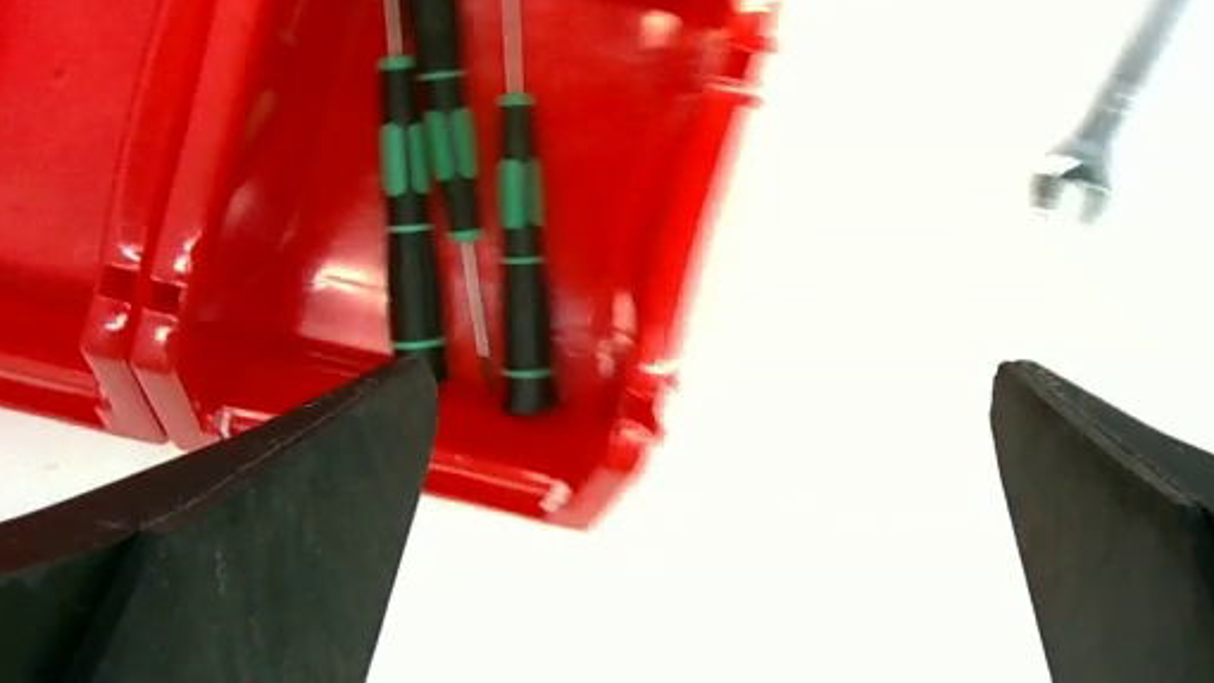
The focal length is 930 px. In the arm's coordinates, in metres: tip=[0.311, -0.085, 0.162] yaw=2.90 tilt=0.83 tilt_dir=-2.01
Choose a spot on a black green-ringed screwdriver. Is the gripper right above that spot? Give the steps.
Black green-ringed screwdriver: at (415, 310)
Going straight down, the gripper lands at: (655, 318)
Offset right in the image ≈ -0.065 m
Offset up in the image ≈ -0.004 m
Image right, in the arm's axes = (cos(yaw), sin(yaw)) = (cos(2.90), sin(2.90)) = (-0.971, 0.239)
Image up, in the arm's axes = (-sin(yaw), cos(yaw)) = (-0.239, -0.971)
Move = offset right × image right + offset up × image up = -0.065 × (-0.971, 0.239) + (-0.004) × (-0.239, -0.971) = (0.064, -0.012) m
New position = tip + move = (0.311, -0.085) + (0.064, -0.012) = (0.375, -0.097) m
Distance to move = √(0.064² + (-0.012)²) = 0.065 m
Lined up (within 0.02 m)? 0.065 ≥ 0.02, so no
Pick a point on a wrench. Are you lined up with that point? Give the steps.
Wrench: at (1081, 163)
Going straight down, the gripper lands at: (655, 318)
Offset right in the image ≈ 0.162 m
Offset up in the image ≈ 0.042 m
Image right, in the arm's axes = (cos(yaw), sin(yaw)) = (cos(2.90), sin(2.90)) = (-0.971, 0.239)
Image up, in the arm's axes = (-sin(yaw), cos(yaw)) = (-0.239, -0.971)
Move = offset right × image right + offset up × image up = 0.162 × (-0.971, 0.239) + 0.042 × (-0.239, -0.971) = (-0.167, -0.002) m
New position = tip + move = (0.311, -0.085) + (-0.167, -0.002) = (0.144, -0.087) m
Distance to move = √((-0.167)² + (-0.002)²) = 0.167 m
Lined up (within 0.02 m)? 0.167 ≥ 0.02, so no
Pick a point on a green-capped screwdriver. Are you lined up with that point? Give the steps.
Green-capped screwdriver: at (520, 186)
Going straight down, the gripper lands at: (655, 318)
Offset right in the image ≈ -0.033 m
Offset up in the image ≈ 0.033 m
Image right, in the arm's axes = (cos(yaw), sin(yaw)) = (cos(2.90), sin(2.90)) = (-0.971, 0.239)
Image up, in the arm's axes = (-sin(yaw), cos(yaw)) = (-0.239, -0.971)
Move = offset right × image right + offset up × image up = -0.033 × (-0.971, 0.239) + 0.033 × (-0.239, -0.971) = (0.024, -0.040) m
New position = tip + move = (0.311, -0.085) + (0.024, -0.040) = (0.335, -0.125) m
Distance to move = √(0.024² + (-0.040)²) = 0.047 m
Lined up (within 0.02 m)? 0.047 ≥ 0.02, so no
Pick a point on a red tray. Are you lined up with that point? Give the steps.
Red tray: at (177, 217)
Going straight down, the gripper lands at: (655, 318)
Offset right in the image ≈ -0.105 m
Offset up in the image ≈ 0.026 m
Image right, in the arm's axes = (cos(yaw), sin(yaw)) = (cos(2.90), sin(2.90)) = (-0.971, 0.239)
Image up, in the arm's axes = (-sin(yaw), cos(yaw)) = (-0.239, -0.971)
Move = offset right × image right + offset up × image up = -0.105 × (-0.971, 0.239) + 0.026 × (-0.239, -0.971) = (0.096, -0.050) m
New position = tip + move = (0.311, -0.085) + (0.096, -0.050) = (0.407, -0.135) m
Distance to move = √(0.096² + (-0.050)²) = 0.108 m
Lined up (within 0.02 m)? 0.108 ≥ 0.02, so no
